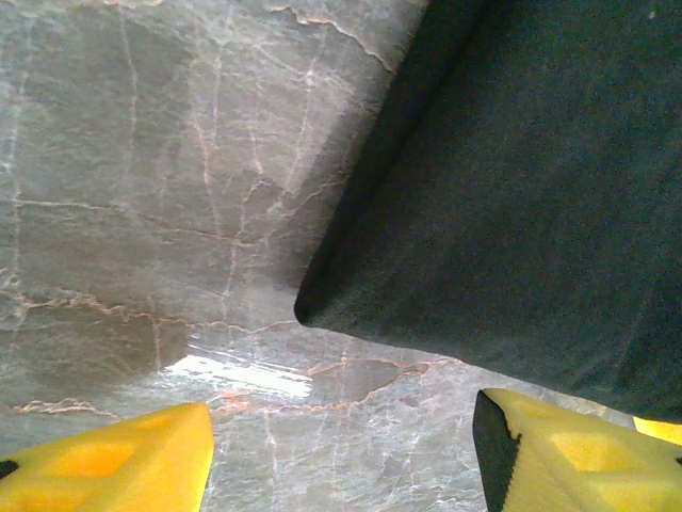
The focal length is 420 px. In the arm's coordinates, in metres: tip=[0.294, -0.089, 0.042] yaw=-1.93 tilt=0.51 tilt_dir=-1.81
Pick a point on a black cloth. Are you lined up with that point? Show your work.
Black cloth: at (503, 237)
Where the gripper would land: (288, 343)
Gap right in the image ~ 0.071 m
Gap up in the image ~ 0.021 m
Image right, in the arm's axes = (cos(yaw), sin(yaw)) = (cos(-1.93), sin(-1.93)) = (-0.352, -0.936)
Image up, in the arm's axes = (-sin(yaw), cos(yaw)) = (0.936, -0.352)
Move = gap right * image right + gap up * image up = 0.071 * (-0.352, -0.936) + 0.021 * (0.936, -0.352) = (-0.005, -0.074) m
New position = tip + move = (0.294, -0.089) + (-0.005, -0.074) = (0.289, -0.163) m
Distance to move = sqrt((-0.005)**2 + (-0.074)**2) = 0.074 m
Lined up (within 0.02 m)? 0.074 >= 0.02, so no
